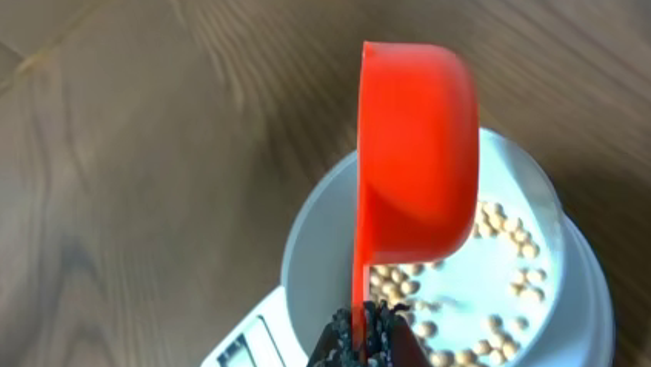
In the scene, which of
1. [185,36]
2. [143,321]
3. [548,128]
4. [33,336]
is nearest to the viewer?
[548,128]

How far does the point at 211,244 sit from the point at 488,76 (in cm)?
24.0

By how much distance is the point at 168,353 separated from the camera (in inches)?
14.18

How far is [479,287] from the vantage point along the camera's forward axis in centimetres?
21.7

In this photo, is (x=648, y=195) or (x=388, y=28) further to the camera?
(x=388, y=28)

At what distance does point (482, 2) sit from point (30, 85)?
715mm

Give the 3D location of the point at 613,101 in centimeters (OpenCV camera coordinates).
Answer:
(16.6, -4.8, 27.8)

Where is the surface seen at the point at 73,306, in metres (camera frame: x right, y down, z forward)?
(-0.220, 0.107, 0.447)

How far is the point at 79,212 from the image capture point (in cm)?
52.3

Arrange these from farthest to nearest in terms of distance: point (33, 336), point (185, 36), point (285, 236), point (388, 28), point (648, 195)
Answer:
point (185, 36)
point (33, 336)
point (388, 28)
point (285, 236)
point (648, 195)

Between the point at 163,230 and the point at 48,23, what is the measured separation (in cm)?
57.4

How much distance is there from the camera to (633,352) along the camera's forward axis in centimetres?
21.4

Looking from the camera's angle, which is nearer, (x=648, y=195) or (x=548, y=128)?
(x=648, y=195)

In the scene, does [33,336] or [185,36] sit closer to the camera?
[33,336]

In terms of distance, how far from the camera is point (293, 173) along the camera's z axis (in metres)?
0.386

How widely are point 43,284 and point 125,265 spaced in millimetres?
112

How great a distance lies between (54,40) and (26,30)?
0.040 meters

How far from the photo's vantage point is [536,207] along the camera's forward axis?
190 mm

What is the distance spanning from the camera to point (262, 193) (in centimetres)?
39.4

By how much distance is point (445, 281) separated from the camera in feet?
0.744

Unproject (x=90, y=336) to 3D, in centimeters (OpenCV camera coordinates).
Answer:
(-19.0, 12.4, 41.4)

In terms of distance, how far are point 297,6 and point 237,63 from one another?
0.275 ft

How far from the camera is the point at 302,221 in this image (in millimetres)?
240
